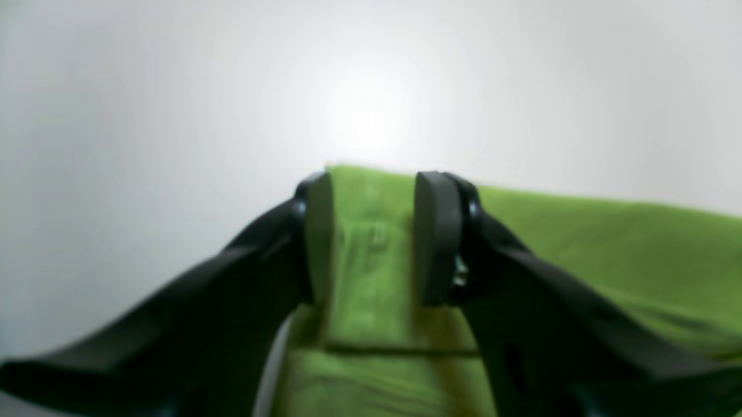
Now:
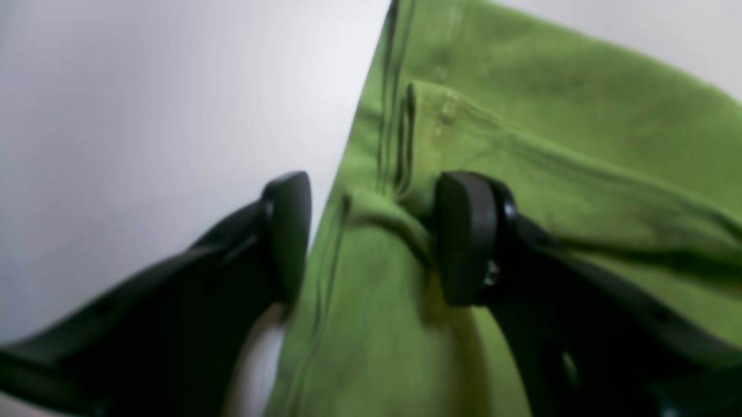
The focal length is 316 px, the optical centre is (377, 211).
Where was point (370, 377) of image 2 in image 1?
out of view
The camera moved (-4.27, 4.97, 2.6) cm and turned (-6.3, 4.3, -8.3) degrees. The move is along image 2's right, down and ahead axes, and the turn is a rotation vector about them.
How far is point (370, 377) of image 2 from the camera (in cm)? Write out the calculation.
In image 1: out of view, so can't triangulate
Estimated depth ≈ 11.4 cm
